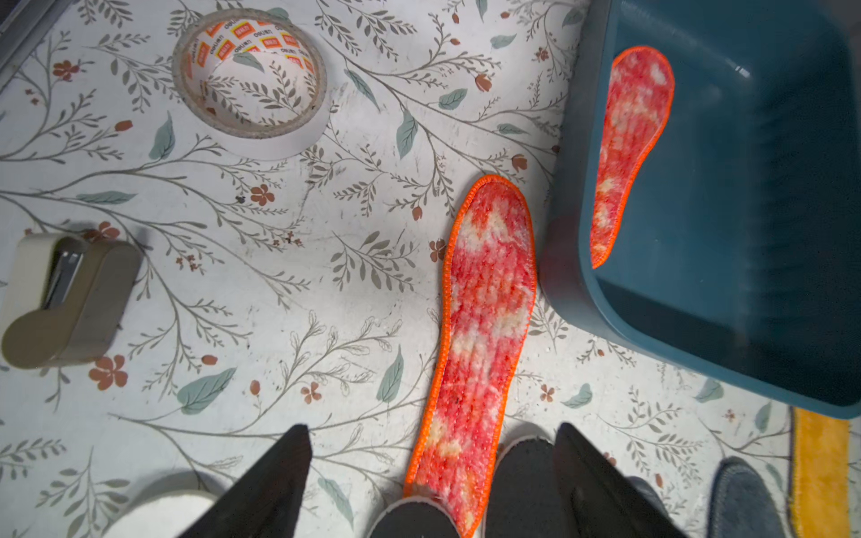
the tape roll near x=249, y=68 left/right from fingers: 130 millimetres to the left.
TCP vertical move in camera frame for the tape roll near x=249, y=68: Up.
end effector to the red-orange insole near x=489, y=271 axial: 137 millimetres.
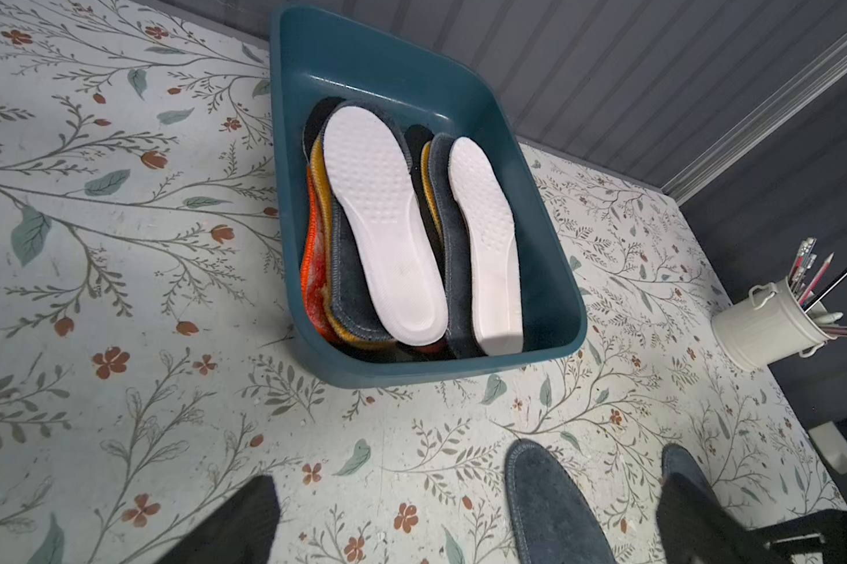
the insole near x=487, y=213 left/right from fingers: 21 millimetres to the right.
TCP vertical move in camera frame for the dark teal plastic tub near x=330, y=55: Up.
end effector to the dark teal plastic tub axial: 398 millimetres.
